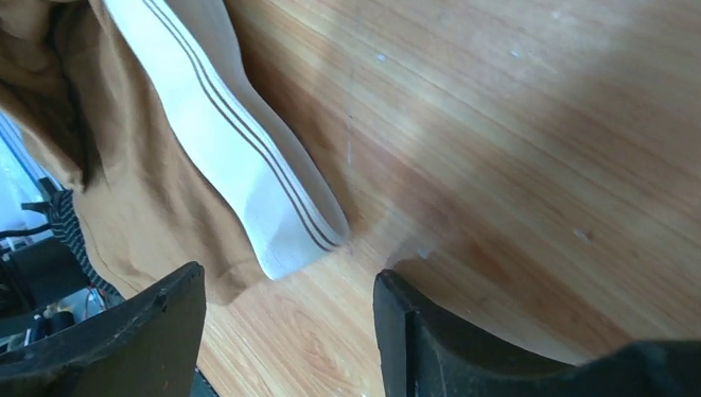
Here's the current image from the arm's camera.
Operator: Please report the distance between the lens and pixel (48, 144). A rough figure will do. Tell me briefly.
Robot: 8 inches or so.
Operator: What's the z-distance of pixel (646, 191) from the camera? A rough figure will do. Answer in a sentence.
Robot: It's about 4 inches away.
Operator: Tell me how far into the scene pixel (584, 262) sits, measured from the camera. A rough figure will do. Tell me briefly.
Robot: Approximately 4 inches.
